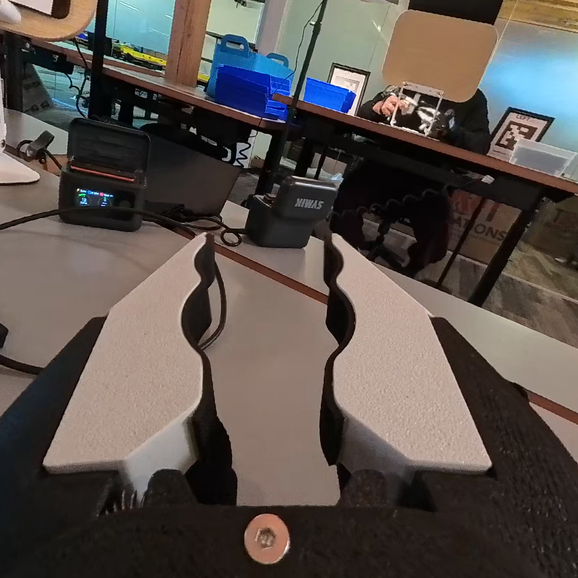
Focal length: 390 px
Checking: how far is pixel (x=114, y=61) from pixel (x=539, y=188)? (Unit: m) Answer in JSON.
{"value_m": 2.362}

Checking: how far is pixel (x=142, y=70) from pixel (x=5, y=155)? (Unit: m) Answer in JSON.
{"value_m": 2.447}

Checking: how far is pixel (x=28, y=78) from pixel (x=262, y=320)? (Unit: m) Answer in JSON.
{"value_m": 3.351}

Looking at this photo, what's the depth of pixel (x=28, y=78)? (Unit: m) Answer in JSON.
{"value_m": 2.620}

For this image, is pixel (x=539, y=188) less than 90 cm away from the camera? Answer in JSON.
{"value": false}

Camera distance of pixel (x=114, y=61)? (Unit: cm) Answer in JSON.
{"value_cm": 223.5}

